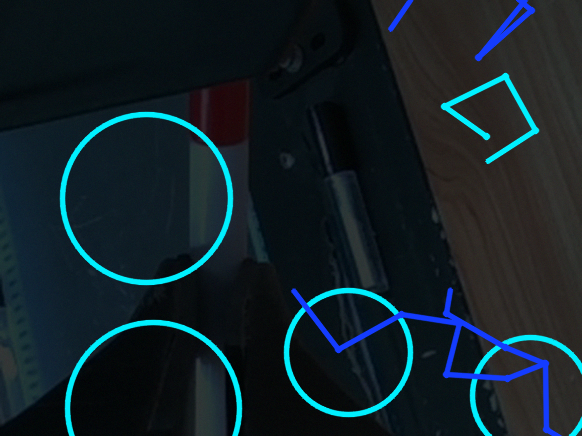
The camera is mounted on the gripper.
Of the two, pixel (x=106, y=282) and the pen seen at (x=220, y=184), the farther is pixel (x=106, y=282).
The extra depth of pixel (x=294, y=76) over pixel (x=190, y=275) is 302 mm.
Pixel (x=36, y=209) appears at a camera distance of 714 mm.
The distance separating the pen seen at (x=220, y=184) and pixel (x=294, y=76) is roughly 304 mm.
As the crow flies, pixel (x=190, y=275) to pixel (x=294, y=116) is 315 mm.
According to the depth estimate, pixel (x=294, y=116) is 440 mm from the camera.
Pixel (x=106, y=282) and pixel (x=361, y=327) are 259 mm apart.
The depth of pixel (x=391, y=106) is 395 mm.
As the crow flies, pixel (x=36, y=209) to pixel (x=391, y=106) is 404 mm.
